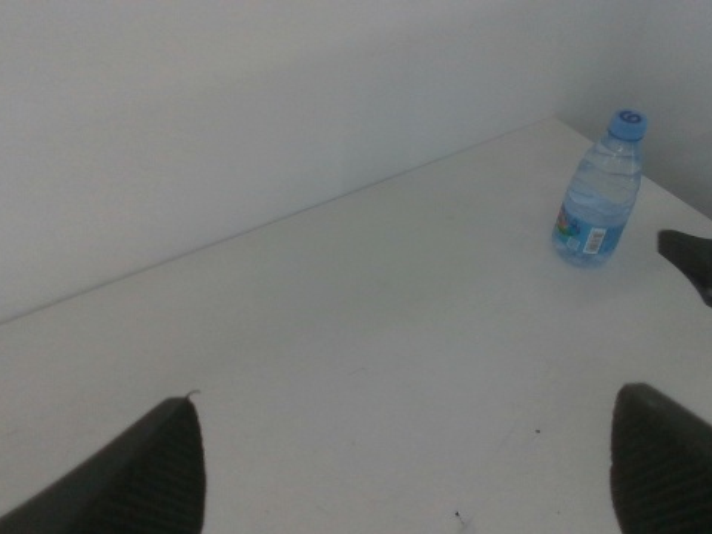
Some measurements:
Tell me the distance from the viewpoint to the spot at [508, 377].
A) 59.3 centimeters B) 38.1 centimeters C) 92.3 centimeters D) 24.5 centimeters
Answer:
A
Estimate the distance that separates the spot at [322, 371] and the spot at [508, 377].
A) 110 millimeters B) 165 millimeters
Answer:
B
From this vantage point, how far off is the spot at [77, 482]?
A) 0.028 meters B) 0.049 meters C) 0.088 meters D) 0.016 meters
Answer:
C
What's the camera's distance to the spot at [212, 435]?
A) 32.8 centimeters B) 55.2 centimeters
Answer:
B
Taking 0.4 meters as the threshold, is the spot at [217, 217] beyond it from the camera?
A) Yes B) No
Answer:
A
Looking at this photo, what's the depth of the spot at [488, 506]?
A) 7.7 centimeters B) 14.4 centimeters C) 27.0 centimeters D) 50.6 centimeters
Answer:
D
